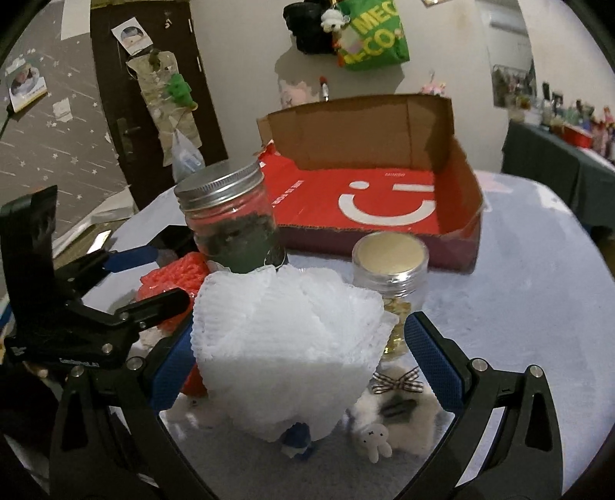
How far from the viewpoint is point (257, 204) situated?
5.25 inches

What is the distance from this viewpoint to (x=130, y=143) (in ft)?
3.02

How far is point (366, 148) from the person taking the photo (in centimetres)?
39.8

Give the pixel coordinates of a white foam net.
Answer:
(288,346)

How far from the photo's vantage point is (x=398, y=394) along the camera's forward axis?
0.11 m

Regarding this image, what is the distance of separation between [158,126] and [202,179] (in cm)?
135.7

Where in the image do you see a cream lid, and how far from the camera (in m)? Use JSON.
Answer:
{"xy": [388, 269], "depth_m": 0.104}

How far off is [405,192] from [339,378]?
0.30 metres

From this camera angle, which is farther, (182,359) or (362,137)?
(362,137)

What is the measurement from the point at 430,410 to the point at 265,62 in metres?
1.58

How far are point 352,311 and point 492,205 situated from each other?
295 millimetres

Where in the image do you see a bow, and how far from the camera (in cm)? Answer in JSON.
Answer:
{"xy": [398, 383], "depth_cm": 11.4}

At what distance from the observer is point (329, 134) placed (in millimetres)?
412

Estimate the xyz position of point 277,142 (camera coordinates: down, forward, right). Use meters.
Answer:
(-0.217, 0.468, -0.059)

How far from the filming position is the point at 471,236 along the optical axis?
0.15 m

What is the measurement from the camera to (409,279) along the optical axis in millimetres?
103

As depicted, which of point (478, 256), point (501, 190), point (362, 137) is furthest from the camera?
point (362, 137)

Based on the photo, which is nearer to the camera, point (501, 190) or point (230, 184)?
point (230, 184)

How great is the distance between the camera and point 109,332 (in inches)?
3.69

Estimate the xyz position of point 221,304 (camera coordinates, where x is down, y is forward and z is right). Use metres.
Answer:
(0.023, 0.088, -0.033)
